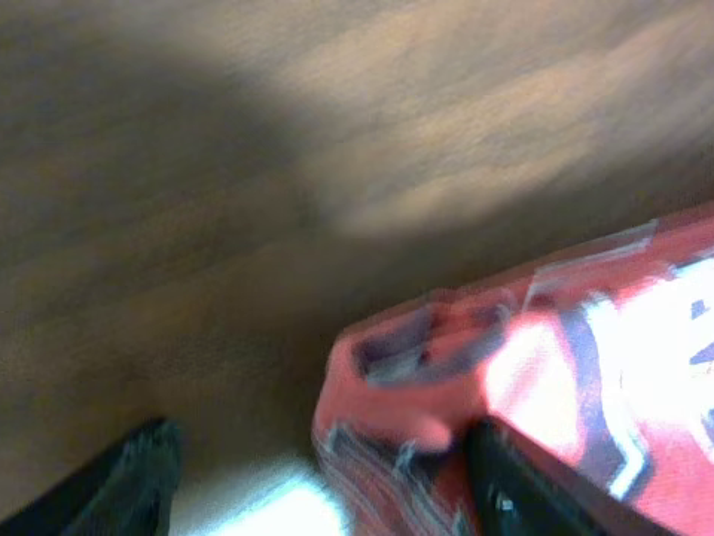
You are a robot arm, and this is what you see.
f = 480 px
The surface at x=21, y=270 appears at a camera distance of 8.4 cm.
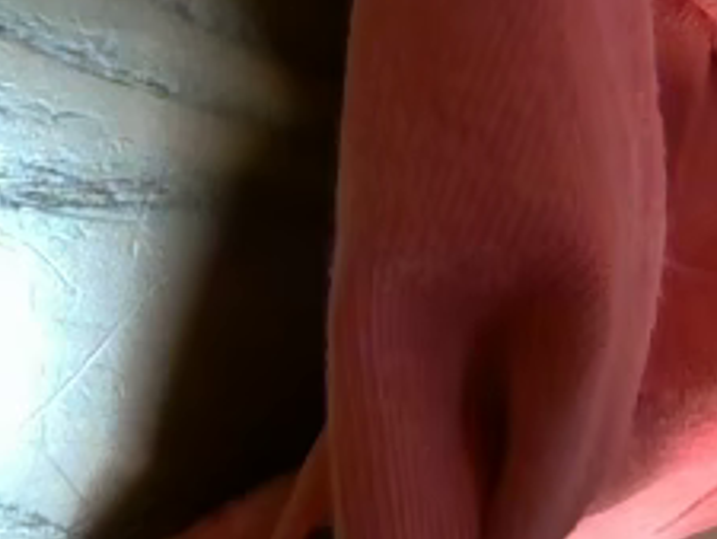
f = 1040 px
The surface at x=173, y=215 appears at a camera distance of 13.9 cm.
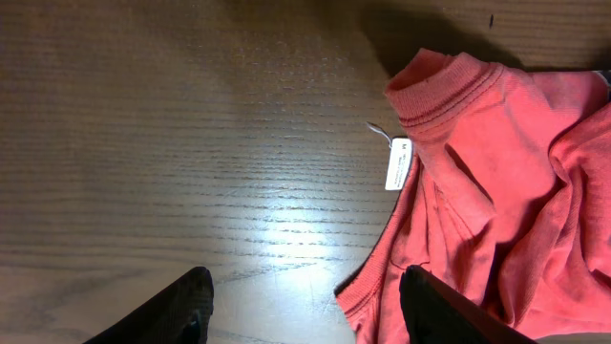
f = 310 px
The surface at x=580, y=289 appears at a camera distance of 17.2 cm.
